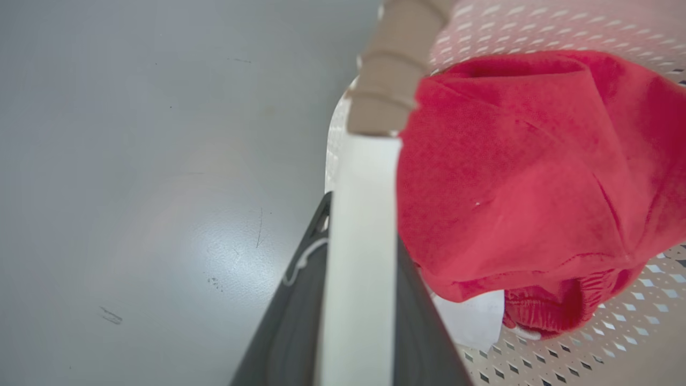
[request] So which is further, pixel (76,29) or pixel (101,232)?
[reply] Pixel (101,232).
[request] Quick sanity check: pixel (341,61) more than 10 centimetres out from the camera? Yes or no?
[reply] Yes.
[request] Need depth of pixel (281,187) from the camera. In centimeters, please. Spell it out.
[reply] Twenty-three centimetres.
